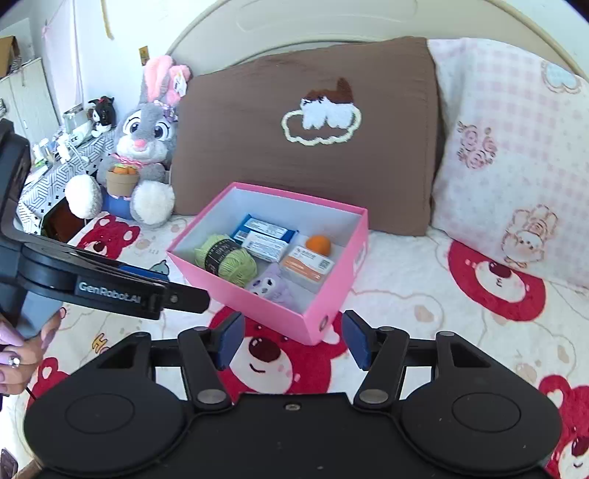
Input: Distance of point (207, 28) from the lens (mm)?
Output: 495mm
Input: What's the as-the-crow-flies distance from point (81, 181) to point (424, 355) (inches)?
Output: 29.0in
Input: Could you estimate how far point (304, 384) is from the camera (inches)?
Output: 13.7in
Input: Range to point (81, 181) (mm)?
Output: 508mm
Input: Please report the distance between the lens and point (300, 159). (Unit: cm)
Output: 46.9cm
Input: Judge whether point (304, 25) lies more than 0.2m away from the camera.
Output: yes
